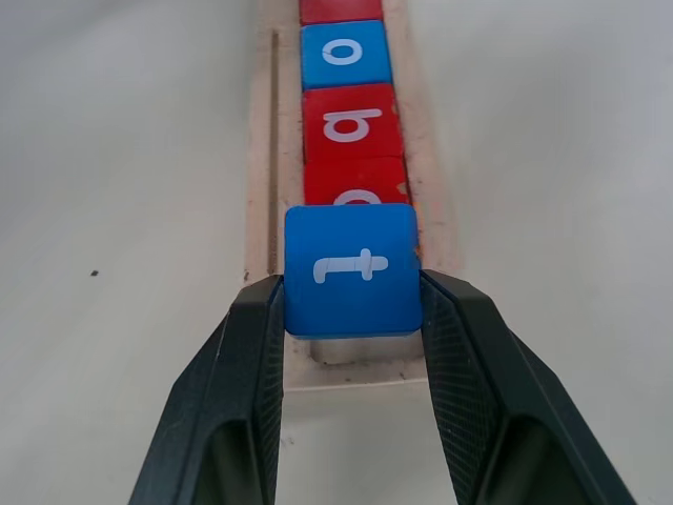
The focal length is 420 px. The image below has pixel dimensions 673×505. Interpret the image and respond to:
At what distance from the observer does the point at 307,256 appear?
0.096 metres

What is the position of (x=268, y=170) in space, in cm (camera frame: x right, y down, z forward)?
(-2.0, -2.6, 13.5)

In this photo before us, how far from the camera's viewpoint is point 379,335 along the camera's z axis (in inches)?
3.62

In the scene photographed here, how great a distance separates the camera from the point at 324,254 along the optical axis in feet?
0.314

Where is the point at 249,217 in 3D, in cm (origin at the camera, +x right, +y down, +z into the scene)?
(-2.6, -1.1, 13.2)

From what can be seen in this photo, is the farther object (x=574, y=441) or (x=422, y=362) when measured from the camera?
(x=422, y=362)

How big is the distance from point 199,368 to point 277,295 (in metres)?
0.024

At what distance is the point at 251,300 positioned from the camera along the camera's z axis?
0.079 meters

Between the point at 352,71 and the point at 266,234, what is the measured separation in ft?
0.211

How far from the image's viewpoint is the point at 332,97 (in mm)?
137

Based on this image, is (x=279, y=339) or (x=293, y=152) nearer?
(x=279, y=339)

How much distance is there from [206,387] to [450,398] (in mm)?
43

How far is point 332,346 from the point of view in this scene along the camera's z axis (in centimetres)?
11.0

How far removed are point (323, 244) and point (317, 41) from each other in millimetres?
90

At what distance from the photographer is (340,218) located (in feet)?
0.326

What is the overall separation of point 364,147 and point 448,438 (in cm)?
8.5

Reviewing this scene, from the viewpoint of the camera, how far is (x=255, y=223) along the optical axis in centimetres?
13.0

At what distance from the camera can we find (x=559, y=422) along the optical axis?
0.192 ft

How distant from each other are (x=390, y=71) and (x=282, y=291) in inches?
3.65

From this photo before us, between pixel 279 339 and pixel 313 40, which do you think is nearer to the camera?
pixel 279 339

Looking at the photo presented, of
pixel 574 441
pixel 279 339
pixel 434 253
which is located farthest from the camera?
pixel 434 253

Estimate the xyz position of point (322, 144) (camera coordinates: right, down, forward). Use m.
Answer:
(-0.003, -0.034, 0.130)

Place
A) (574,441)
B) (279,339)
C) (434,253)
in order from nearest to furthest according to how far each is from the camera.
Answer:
(574,441) → (279,339) → (434,253)
